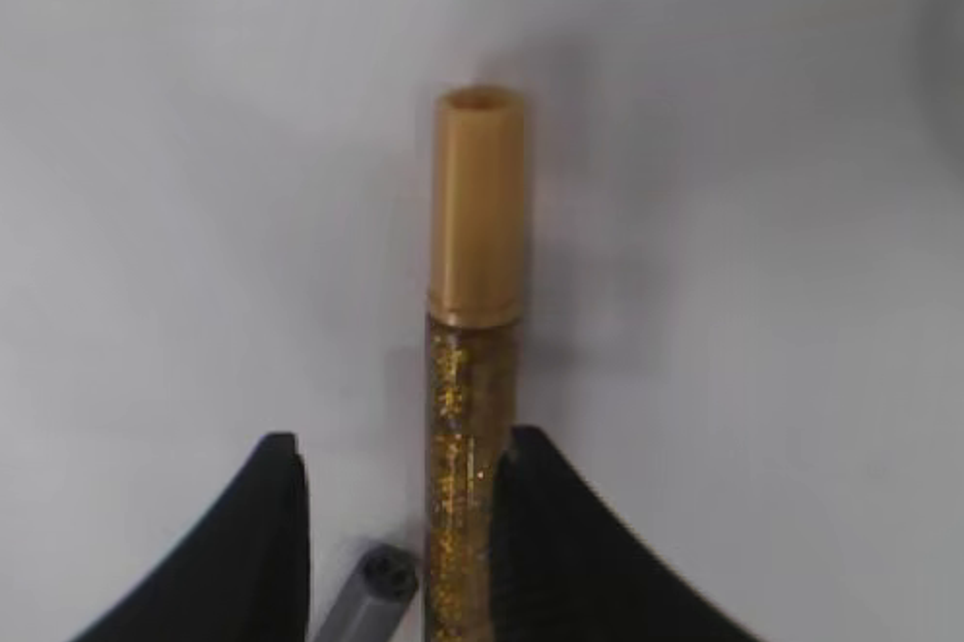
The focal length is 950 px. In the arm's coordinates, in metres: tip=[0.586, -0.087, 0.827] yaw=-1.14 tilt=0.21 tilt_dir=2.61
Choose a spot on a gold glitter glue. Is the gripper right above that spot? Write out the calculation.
Gold glitter glue: pixel (466, 414)
Going straight down, the gripper lands at: (420, 343)
Gap right in the picture ≈ 0.008 m
Gap up in the picture ≈ -0.009 m
Picture right, in the arm's axes = (cos(yaw), sin(yaw)) = (cos(-1.14), sin(-1.14)) = (0.418, -0.909)
Picture up, in the arm's axes = (-sin(yaw), cos(yaw)) = (0.909, 0.418)
Move = gap right × picture right + gap up × picture up = 0.008 × (0.418, -0.909) + (-0.009) × (0.909, 0.418) = (-0.005, -0.011) m
Target = tip + move = (0.586, -0.087) + (-0.005, -0.011) = (0.581, -0.098) m
Distance to move = √((-0.005)² + (-0.011)²) = 0.012 m
Lined up (within 0.02 m)? 0.012 < 0.02, so yes
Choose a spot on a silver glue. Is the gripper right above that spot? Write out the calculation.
Silver glue: pixel (355, 615)
Going straight down, the gripper lands at: (420, 343)
Gap right in the picture ≈ -0.010 m
Gap up in the picture ≈ -0.055 m
Picture right, in the arm's axes = (cos(yaw), sin(yaw)) = (cos(-1.14), sin(-1.14)) = (0.418, -0.909)
Picture up, in the arm's axes = (-sin(yaw), cos(yaw)) = (0.909, 0.418)
Move = gap right × picture right + gap up × picture up = -0.010 × (0.418, -0.909) + (-0.055) × (0.909, 0.418) = (-0.054, -0.014) m
Target = tip + move = (0.586, -0.087) + (-0.054, -0.014) = (0.532, -0.101) m
Distance to move = √((-0.054)² + (-0.014)²) = 0.056 m
Lined up (within 0.02 m)? 0.056 ≥ 0.02, so no
